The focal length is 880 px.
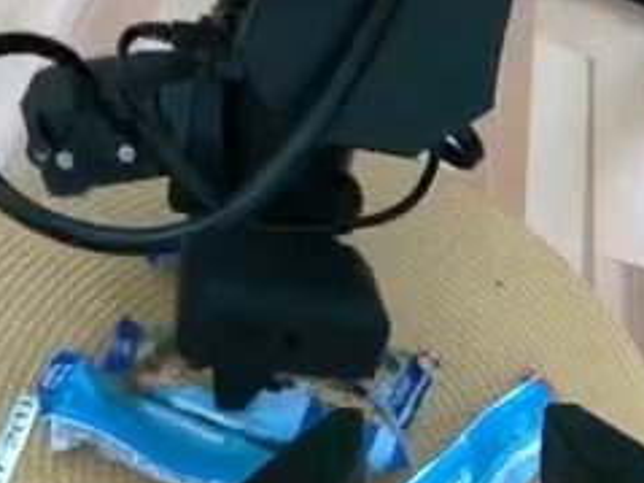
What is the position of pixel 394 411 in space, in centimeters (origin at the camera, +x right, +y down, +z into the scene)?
(3.2, 7.3, 37.2)

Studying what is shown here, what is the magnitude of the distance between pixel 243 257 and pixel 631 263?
0.980ft

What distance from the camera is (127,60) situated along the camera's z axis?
0.963 feet

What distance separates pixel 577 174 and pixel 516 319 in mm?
120

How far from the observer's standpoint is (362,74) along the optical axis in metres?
0.216

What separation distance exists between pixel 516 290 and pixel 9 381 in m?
0.244

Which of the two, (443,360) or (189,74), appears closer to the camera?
(189,74)

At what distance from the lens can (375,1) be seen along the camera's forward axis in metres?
0.206

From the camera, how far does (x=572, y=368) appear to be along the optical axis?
0.428 m

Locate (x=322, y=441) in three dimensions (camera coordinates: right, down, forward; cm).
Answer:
(0.0, 2.2, 9.3)

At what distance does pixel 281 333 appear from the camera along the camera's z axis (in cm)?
25.0

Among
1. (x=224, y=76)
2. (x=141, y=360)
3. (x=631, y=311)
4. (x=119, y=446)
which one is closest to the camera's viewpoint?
(x=224, y=76)

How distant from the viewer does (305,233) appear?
27.5 cm

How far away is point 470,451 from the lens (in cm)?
36.5

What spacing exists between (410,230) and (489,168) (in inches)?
2.88

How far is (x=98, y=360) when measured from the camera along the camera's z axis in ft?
1.185

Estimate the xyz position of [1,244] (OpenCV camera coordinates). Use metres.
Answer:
(-0.137, 0.002, 0.384)

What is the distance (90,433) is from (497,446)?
0.169 metres

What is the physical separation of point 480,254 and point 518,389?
8.3 cm

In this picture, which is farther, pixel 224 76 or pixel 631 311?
pixel 631 311

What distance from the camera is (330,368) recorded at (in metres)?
0.258

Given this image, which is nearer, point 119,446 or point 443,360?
point 119,446

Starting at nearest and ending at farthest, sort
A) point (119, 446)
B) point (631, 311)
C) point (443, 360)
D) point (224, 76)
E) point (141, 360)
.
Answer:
point (224, 76) → point (119, 446) → point (141, 360) → point (443, 360) → point (631, 311)
